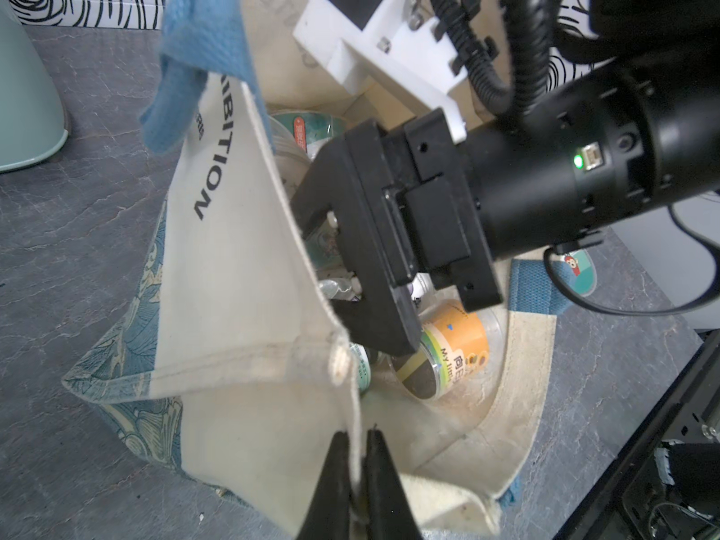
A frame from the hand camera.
**Question:** The spot at pixel <14, 226> closer than the spot at pixel <600, 217>?
**Answer:** no

**Question:** How far is the spot at pixel <4, 447> from where the picture was taken? Use a full sentence.
**Answer:** The depth of the spot at pixel <4, 447> is 19.8 cm.

**Question:** Estimate the camera's range to the spot at pixel <575, 196>. Use a full sentence.
**Answer:** The camera sees the spot at pixel <575, 196> at a depth of 11.1 cm.

**Question:** How far is it from the spot at pixel <14, 226> over to the spot at pixel <79, 191>? Use a full sentence.
**Answer:** Measured point to point, the spot at pixel <14, 226> and the spot at pixel <79, 191> are 5.5 cm apart.

**Question:** Is it the case that the spot at pixel <603, 282> is closer to the camera than the spot at pixel <79, 191>?
**Answer:** no

**Question:** Depth estimate for the spot at pixel <92, 347>, please. Use a full sentence.
**Answer:** The spot at pixel <92, 347> has a depth from the camera of 23.5 cm.

**Question:** Distance between the spot at pixel <92, 347> and the spot at pixel <603, 282> please
Use a full sentence.
**Answer:** The spot at pixel <603, 282> lies at a distance from the spot at pixel <92, 347> of about 63.8 cm.

